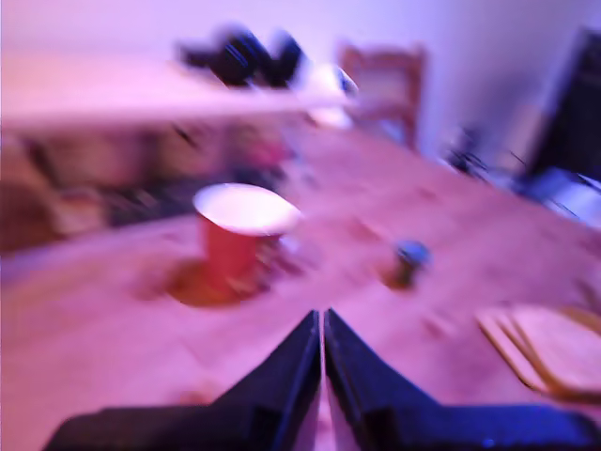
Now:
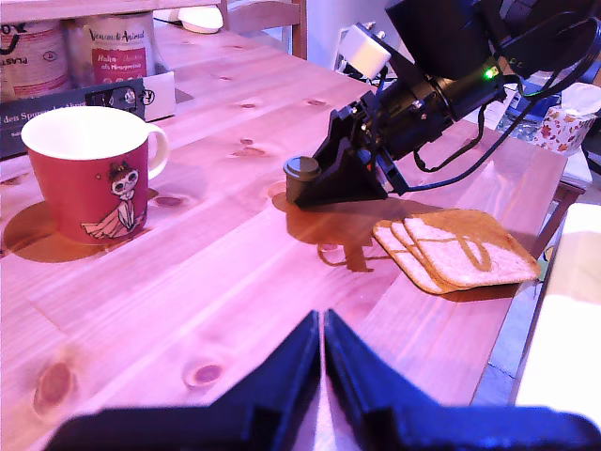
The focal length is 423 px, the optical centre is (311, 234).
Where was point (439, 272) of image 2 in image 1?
[544, 367]
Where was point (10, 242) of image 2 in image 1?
[169, 287]
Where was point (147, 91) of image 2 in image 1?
[283, 173]
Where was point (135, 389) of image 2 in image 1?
hidden
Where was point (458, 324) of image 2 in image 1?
hidden
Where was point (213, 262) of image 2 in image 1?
hidden
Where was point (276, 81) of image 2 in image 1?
[389, 169]
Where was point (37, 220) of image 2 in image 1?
[190, 271]
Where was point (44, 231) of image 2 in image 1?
[194, 281]
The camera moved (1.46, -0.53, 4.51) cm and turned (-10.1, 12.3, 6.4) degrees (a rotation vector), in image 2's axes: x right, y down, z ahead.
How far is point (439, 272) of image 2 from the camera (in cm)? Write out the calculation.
Match in image 1: (544, 367)
Lens distortion: small
Corrected for the turn = (544, 367) rotated by (10.1, -12.3, -6.4) degrees = (439, 262)
Disparity in y = 262 − 272 = -10 px
Pixels from centre = 262 − 234 = 28 px
Depth = (focal length × move down − pixels from centre × move ahead) / disparity = (423 × (-0.53) − 28 × 4.51) / (-10) = (-224.19 − 126.28) / (-10) = -350.47 / (-10) = 35.0 cm
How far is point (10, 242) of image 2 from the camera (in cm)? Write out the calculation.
Match in image 1: (169, 287)
Lens distortion: small
Corrected for the turn = (169, 287) rotated by (10.1, -12.3, -6.4) degrees = (64, 236)
Disparity in x = 64 − 10 = 54 px
Pixels from centre = 64 − 311 = -247 px
Depth = (focal length × move right − pixels from centre × move ahead) / disparity = (423 × 1.46 − (-247) × 4.51) / 54 = (617.58 − (-1113.97)) / 54 = 1731.55 / 54 = 32.1 cm
